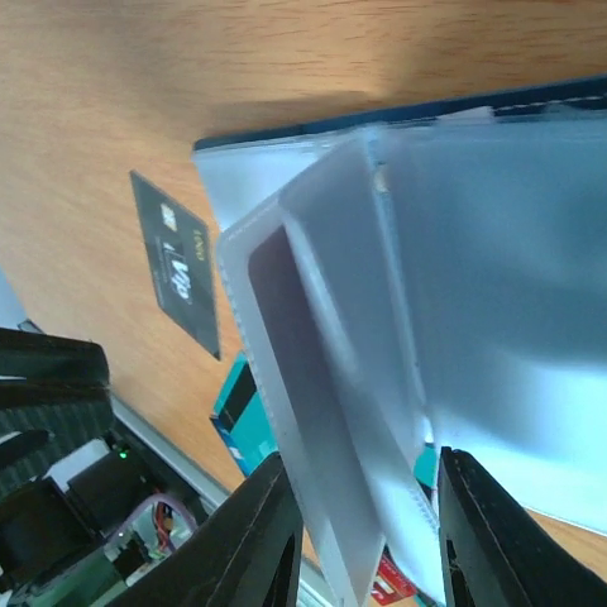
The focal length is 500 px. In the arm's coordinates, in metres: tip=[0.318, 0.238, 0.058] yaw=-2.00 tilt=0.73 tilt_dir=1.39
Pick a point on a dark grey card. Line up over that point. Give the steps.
Dark grey card: at (175, 234)
Spot straight below the gripper: (370, 476)
Error right in the picture ≈ -0.152 m
Error up in the picture ≈ -0.017 m (as if seen from straight overhead; perspective puts the point's pixel above the landing spot)
Picture right, in the arm's axes = (cos(yaw), sin(yaw)) = (cos(-2.00), sin(-2.00)) = (-0.416, -0.909)
Picture up, in the arm's axes = (-sin(yaw), cos(yaw)) = (0.909, -0.416)
Move = error right × picture right + error up × picture up = -0.152 × (-0.416, -0.909) + (-0.017) × (0.909, -0.416) = (0.048, 0.145) m
Target = tip + move = (0.318, 0.238) + (0.048, 0.145) = (0.366, 0.383) m
Distance to move = √(0.048² + 0.145²) = 0.153 m
Lined up to begin with (within 0.02 m)? 0.153 ≥ 0.02, so no
